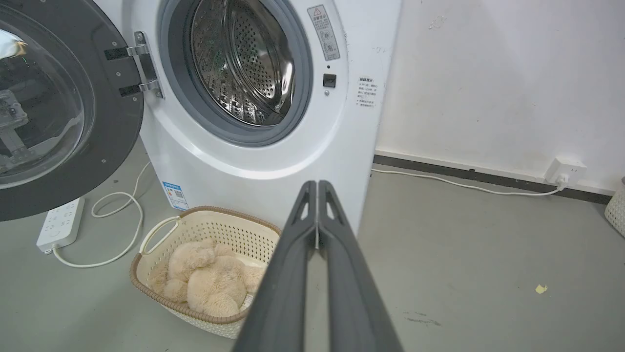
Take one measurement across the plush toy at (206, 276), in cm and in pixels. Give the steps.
Actual size ≈ 19.5 cm
Opposite edges: (170, 258), (245, 295)
Size in the image = √((245 − 170)² + (295 − 258)²) = 84 px
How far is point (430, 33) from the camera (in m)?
0.749
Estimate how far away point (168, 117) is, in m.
0.588
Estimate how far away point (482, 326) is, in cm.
53.3
